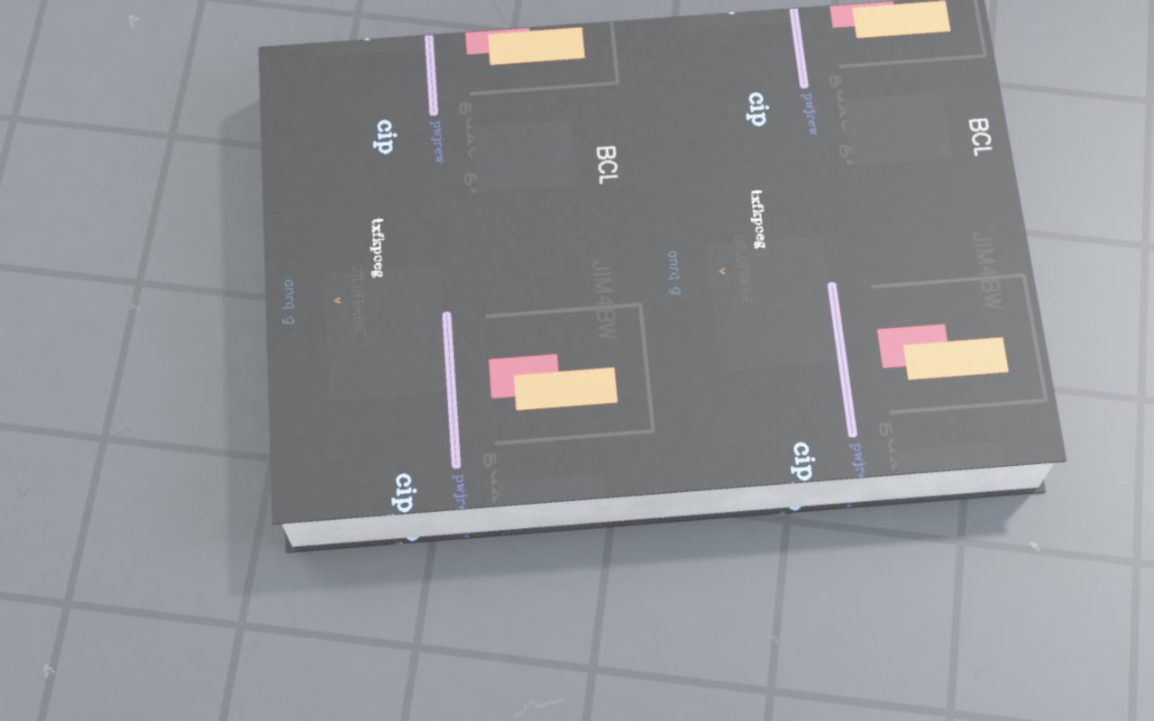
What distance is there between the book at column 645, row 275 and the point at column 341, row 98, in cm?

The Euclidean distance from the book at column 645, row 275 to the point at column 341, row 98 measures 10.7 cm.

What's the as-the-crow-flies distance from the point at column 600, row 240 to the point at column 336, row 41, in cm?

In the real scene, the point at column 600, row 240 and the point at column 336, row 41 are separated by 12.2 cm, point to point.

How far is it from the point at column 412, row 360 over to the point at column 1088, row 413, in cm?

The 3D distance between the point at column 412, row 360 and the point at column 1088, row 413 comes to 20.0 cm.

